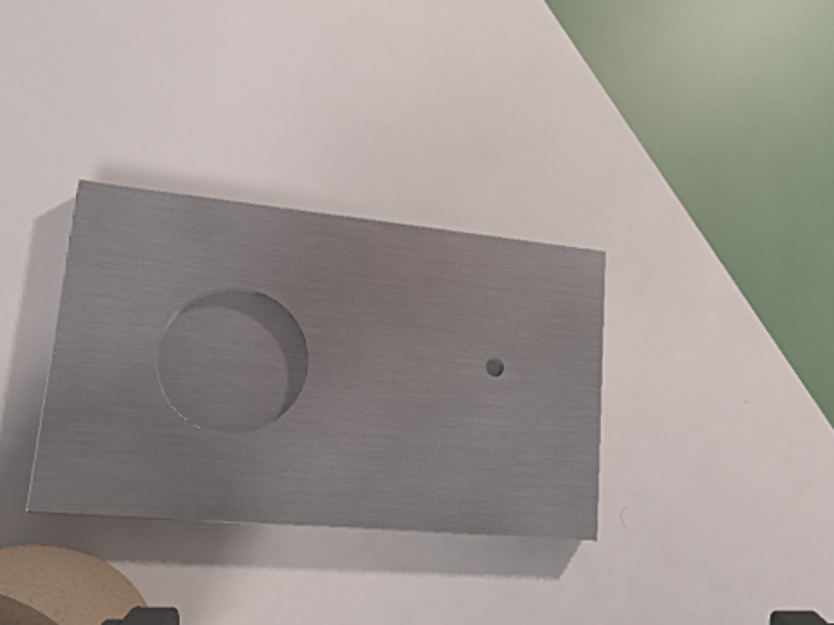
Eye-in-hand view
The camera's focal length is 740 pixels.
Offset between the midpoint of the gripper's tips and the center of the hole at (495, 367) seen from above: 0.066 m
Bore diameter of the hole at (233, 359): 0.040 m
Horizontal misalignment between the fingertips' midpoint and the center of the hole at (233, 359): 0.076 m
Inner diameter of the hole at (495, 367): 0.006 m
